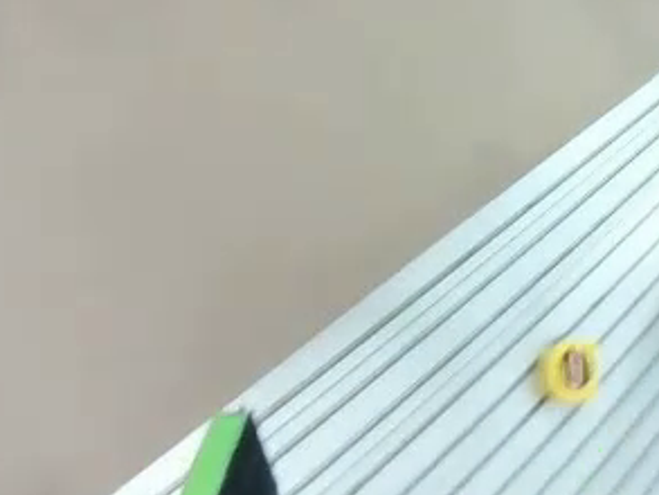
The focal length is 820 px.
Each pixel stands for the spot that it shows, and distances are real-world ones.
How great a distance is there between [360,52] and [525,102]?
14.6cm

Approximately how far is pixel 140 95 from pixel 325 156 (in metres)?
0.13

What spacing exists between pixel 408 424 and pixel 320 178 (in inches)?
9.79

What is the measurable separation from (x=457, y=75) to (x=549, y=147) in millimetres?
96

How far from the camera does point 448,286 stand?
72.3 centimetres

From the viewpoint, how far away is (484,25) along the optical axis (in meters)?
0.63

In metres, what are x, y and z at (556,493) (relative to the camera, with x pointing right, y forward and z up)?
(0.205, 0.720, -0.234)

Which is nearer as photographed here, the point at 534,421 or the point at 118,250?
the point at 118,250

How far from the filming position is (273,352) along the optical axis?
499 millimetres

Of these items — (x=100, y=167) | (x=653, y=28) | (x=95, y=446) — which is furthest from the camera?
(x=653, y=28)

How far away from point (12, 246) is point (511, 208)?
19.02 inches

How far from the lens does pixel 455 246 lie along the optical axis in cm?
73.5

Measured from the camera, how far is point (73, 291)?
1.506 feet

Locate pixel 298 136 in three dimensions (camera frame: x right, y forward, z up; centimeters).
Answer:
(-2.2, 54.0, 7.3)

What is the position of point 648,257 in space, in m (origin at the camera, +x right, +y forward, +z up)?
(0.340, 0.829, -0.014)

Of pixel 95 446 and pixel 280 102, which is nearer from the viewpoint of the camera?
pixel 95 446

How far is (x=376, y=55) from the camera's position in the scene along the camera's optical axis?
0.58m

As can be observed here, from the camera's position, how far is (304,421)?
645mm

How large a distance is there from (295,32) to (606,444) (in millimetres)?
495

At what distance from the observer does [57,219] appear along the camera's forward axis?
464mm

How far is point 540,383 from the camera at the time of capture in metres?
0.74

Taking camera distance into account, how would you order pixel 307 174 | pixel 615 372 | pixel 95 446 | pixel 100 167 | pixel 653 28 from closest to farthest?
pixel 95 446 → pixel 100 167 → pixel 307 174 → pixel 653 28 → pixel 615 372

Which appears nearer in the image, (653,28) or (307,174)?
(307,174)
